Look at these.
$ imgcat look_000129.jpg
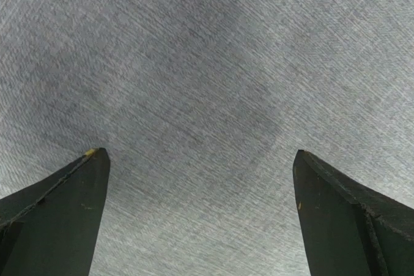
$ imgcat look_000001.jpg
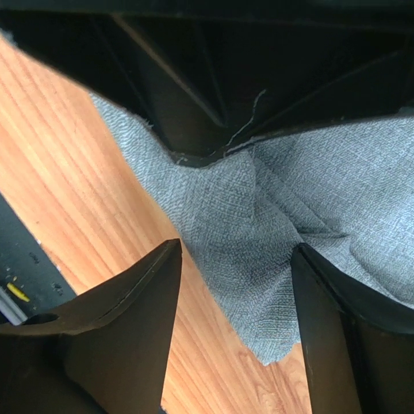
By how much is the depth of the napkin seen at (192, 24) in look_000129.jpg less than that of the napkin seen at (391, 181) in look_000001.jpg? 22 millimeters
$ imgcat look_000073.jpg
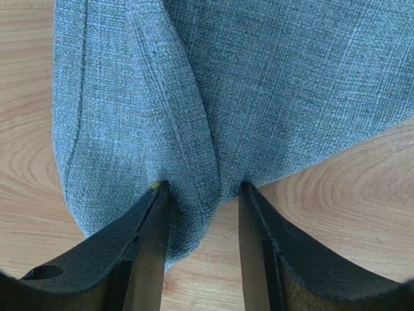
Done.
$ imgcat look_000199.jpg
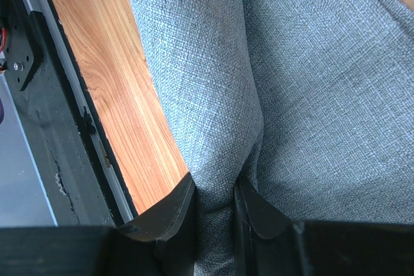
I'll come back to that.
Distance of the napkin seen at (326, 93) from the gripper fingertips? ~72 millimeters
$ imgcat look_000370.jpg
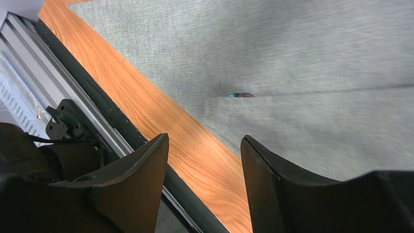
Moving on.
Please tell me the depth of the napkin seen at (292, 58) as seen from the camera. ~202 millimeters
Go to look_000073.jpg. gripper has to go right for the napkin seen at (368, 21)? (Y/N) Y
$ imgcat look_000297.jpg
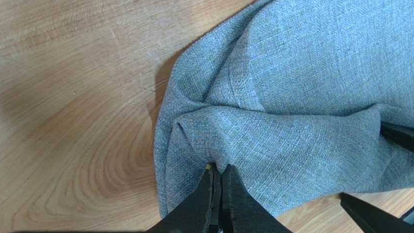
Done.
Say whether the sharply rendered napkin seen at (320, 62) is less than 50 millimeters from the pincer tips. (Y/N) N
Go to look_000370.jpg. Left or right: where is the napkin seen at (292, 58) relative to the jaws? right
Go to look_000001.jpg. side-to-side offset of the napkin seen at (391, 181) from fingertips right 71 millimeters
